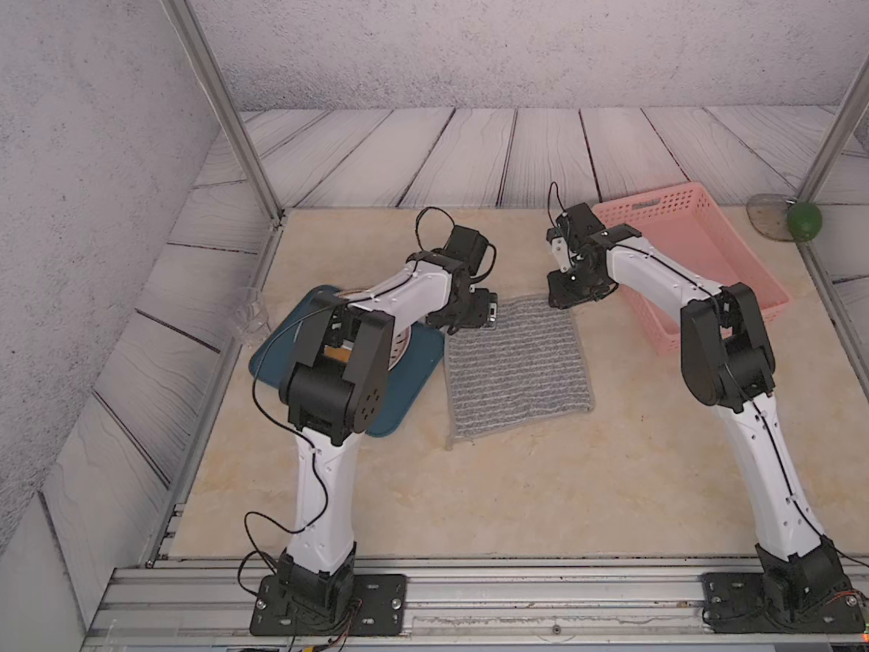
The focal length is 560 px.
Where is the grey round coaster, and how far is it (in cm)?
(770, 214), 122.9 cm
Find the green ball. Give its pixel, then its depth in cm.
(805, 220), 116.4 cm
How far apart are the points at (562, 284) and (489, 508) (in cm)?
37.7
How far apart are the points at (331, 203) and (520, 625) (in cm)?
90.6
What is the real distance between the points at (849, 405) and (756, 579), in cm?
36.0
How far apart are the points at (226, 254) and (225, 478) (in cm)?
42.8
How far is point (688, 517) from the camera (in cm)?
82.1
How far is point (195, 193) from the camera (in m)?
0.981
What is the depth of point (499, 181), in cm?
121.6
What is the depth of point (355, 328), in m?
0.599
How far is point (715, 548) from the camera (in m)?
0.798
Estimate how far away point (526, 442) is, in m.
0.899
